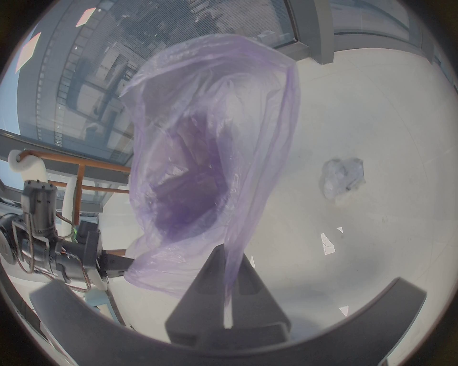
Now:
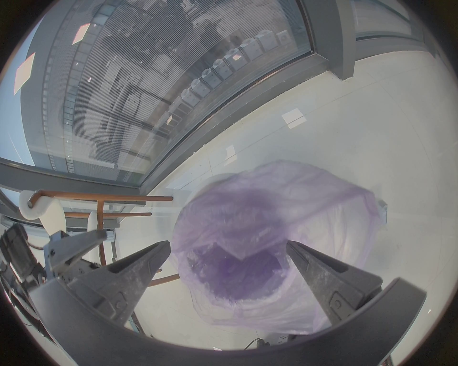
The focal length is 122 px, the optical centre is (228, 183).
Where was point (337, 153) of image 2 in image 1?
[318, 128]
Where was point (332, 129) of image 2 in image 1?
[314, 108]
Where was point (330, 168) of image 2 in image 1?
[311, 140]
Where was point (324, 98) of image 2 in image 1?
[308, 82]
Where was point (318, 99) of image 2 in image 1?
[303, 84]
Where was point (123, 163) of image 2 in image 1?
[111, 139]
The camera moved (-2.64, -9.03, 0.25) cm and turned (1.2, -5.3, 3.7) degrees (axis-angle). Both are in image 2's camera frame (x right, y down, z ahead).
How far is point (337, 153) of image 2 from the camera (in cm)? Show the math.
Match in image 1: (318, 128)
Lens distortion: too large to triangulate
Depth: about 27.3 cm
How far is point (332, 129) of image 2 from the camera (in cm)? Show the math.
Match in image 1: (314, 108)
Lens distortion: too large to triangulate
Depth: about 28.3 cm
